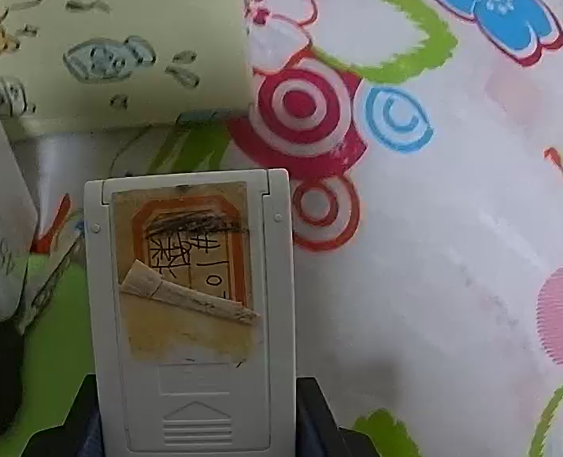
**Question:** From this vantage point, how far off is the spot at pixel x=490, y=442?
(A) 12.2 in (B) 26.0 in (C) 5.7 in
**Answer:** C

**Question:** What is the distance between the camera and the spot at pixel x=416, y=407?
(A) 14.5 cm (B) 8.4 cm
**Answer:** A

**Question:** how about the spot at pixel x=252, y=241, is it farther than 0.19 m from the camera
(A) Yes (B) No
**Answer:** B

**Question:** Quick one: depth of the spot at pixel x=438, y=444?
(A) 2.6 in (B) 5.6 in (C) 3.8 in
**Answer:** B

